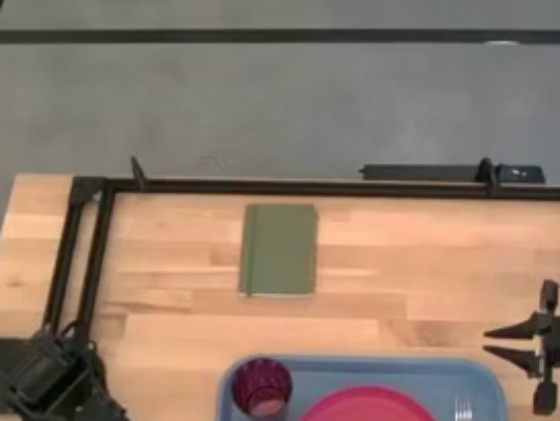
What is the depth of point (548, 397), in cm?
86.7
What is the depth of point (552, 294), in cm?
91.1
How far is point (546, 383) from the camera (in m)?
0.874
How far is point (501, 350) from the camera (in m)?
0.923
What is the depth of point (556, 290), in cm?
91.5
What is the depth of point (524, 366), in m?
0.932
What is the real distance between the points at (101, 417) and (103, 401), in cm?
1.7
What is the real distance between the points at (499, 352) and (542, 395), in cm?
8.7
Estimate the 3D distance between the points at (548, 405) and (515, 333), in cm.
11.6
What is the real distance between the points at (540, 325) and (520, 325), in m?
0.028
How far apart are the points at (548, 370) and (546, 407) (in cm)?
5.9
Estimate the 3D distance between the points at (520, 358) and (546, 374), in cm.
4.2
